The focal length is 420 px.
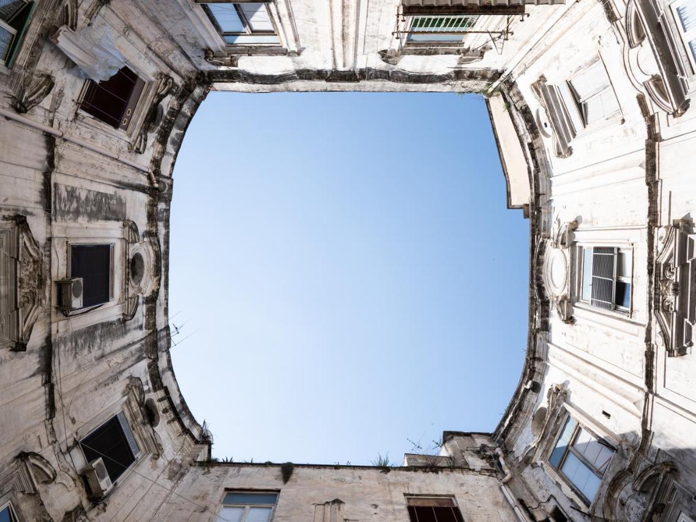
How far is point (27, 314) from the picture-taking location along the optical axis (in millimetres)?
7084

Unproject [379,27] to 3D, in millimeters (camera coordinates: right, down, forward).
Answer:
(748, -5694, 10243)

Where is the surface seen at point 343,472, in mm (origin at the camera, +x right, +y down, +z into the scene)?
(-141, 5530, 10956)

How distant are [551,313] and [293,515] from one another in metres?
8.16

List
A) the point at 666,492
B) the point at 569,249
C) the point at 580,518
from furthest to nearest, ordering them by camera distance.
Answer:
the point at 569,249, the point at 580,518, the point at 666,492

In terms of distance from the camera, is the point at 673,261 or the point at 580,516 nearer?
the point at 673,261

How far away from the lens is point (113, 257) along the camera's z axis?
9861 millimetres

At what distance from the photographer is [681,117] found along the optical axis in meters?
7.03

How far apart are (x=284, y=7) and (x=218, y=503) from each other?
11.8 m

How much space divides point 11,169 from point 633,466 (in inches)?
471

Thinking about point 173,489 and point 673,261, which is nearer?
point 673,261

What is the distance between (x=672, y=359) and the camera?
7.32 metres

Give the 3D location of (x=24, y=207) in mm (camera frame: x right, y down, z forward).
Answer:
(-5589, -931, 7052)

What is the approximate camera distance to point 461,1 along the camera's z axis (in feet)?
27.6

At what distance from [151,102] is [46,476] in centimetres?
852

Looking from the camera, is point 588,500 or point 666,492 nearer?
point 666,492

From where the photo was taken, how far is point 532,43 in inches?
399

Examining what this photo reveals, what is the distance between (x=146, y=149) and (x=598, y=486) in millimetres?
13122

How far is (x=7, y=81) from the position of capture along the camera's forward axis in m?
6.56

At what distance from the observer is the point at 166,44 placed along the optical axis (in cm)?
998

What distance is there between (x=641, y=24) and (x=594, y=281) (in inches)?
198

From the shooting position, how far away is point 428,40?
1094 centimetres

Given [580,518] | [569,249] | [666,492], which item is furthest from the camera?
[569,249]
